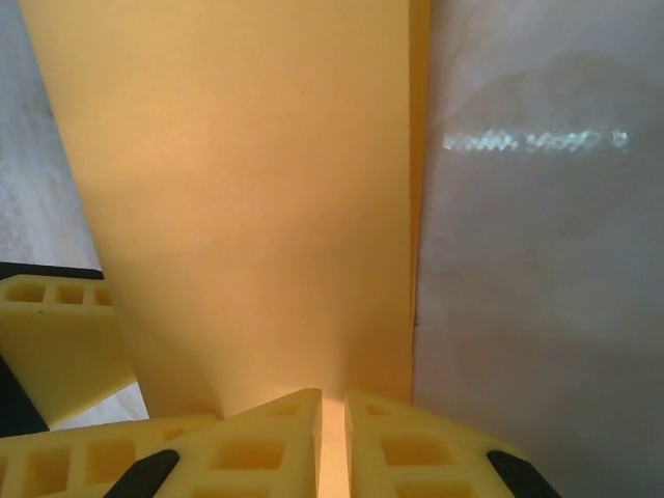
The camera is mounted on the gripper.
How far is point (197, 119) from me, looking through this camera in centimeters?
7.5
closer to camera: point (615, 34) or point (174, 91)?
point (615, 34)
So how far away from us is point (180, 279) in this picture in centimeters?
9.1
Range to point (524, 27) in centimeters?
5.9
